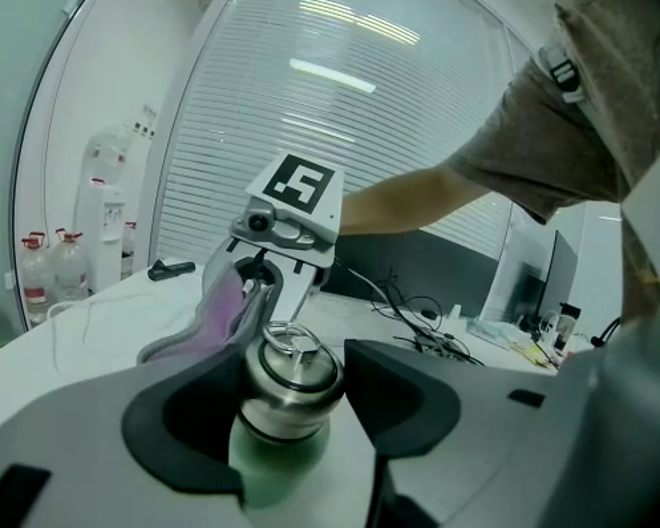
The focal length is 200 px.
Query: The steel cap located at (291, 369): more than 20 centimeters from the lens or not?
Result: No
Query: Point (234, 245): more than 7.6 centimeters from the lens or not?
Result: Yes
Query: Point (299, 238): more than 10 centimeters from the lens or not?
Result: Yes
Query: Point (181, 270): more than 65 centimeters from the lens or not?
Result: No
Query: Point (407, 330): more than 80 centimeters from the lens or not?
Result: No
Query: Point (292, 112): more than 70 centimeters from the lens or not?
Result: No
